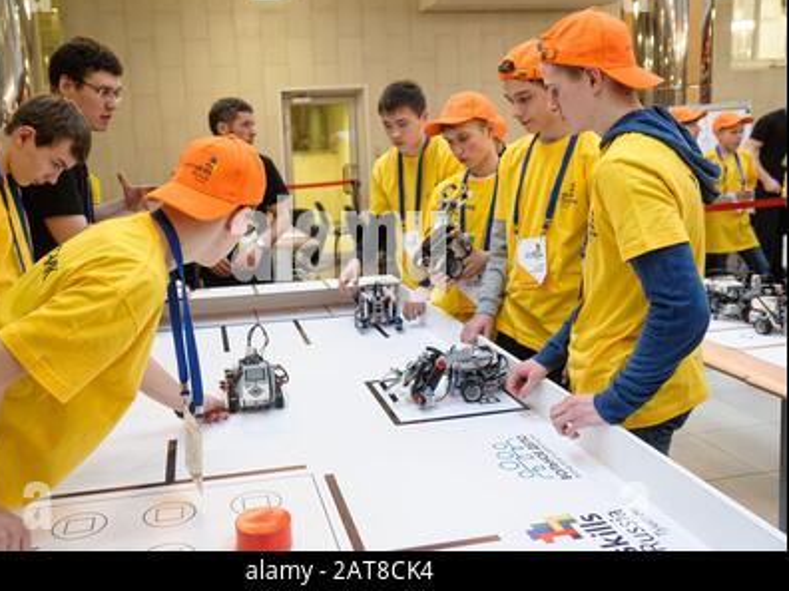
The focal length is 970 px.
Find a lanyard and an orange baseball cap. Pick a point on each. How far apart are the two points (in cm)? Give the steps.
Lanyard: at (182, 321), depth ≈ 221.0 cm
Orange baseball cap: at (596, 48), depth ≈ 204.9 cm
Gap in the image plane ≈ 107.6 cm
Depth gap = 221.0 - 204.9 = 16.1 cm
Distance = sqrt(gap in the image plane^2 + depth gap^2) = sqrt(107.6^2 + 16.1^2) = 108.8 cm
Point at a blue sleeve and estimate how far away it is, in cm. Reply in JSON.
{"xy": [660, 329], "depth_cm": 191.6}
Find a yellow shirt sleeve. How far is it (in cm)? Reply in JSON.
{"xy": [72, 337], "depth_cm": 173.0}
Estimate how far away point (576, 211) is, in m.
2.621
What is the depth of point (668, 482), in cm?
187.8
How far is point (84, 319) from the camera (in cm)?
173.3
